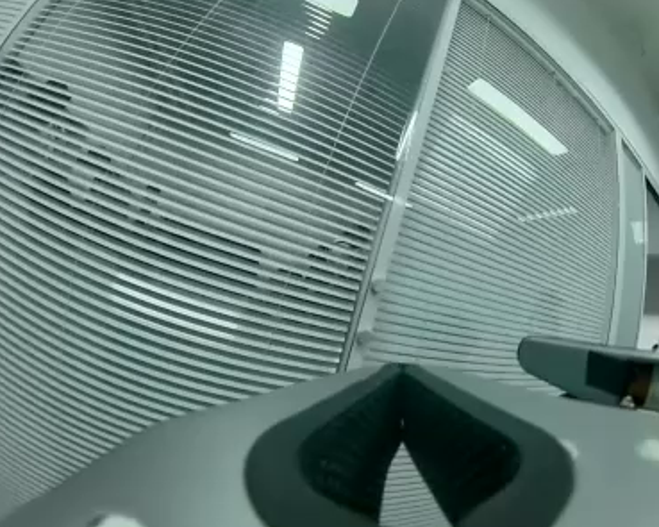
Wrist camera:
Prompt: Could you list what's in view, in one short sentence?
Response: I can see slatted blinds, glass panels with pale frames, reflected lights, part of a ceiling, and dark gripper parts in the foreground.

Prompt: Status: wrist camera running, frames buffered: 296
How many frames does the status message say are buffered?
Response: The status message says 296 frames are buffered.

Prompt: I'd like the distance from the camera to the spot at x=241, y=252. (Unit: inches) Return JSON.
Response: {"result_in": 20.8}

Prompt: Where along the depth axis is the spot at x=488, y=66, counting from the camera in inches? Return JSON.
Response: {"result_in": 26.0}

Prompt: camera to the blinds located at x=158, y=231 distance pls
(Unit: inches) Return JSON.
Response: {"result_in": 19.7}

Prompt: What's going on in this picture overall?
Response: The camera looks up at a tilted view of glass panels covered by horizontal blinds, with bright lights reflected in the glass. Dark gripper parts fill the bottom of the frame, and the whole image has a greenish-grey tint. The gripper doesn't appear to be holding anything.

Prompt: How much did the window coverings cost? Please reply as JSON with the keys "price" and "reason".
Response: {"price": null, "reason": "The photo doesn't show what they cost, so I can't tell."}

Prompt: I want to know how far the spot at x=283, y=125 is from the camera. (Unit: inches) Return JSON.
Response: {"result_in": 21.4}

